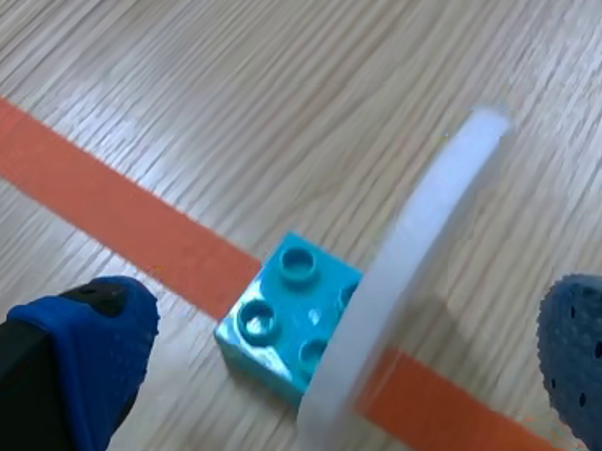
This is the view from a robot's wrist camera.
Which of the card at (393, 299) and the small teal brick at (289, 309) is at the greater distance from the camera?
small teal brick
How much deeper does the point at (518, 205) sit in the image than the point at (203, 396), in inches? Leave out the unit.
1.0
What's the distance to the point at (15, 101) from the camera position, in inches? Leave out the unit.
8.0
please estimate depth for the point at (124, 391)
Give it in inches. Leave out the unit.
4.4
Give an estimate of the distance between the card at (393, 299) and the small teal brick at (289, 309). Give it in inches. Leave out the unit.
2.3
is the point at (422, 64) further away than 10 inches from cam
no
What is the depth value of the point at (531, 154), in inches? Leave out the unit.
7.9
